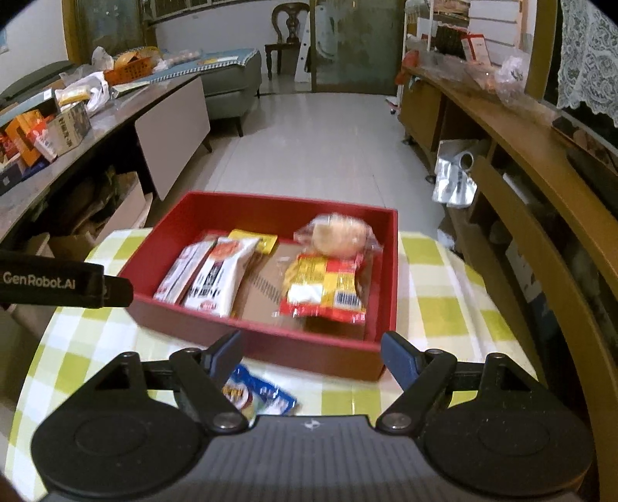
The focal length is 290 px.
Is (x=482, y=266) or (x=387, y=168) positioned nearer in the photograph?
(x=482, y=266)

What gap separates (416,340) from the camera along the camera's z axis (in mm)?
285

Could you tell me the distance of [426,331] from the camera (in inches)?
11.45

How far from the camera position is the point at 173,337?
0.288m

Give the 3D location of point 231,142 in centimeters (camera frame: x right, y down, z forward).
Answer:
(-40.5, -63.0, 130.8)

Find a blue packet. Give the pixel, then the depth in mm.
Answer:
[267, 397], 237 mm

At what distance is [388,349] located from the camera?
117 millimetres

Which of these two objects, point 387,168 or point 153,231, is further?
point 387,168

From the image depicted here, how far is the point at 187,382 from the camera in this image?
0.069m

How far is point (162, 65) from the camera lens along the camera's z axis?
114.0 cm

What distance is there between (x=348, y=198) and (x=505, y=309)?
62.6 centimetres

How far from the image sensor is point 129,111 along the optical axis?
0.587m

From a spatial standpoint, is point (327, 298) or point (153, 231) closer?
point (327, 298)

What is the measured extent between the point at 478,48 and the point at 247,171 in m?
1.057

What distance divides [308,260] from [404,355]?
209 millimetres

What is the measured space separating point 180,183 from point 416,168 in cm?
97.0

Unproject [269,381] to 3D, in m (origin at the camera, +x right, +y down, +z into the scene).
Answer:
(-0.042, 0.109, 0.259)

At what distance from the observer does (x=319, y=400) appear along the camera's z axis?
0.806 ft
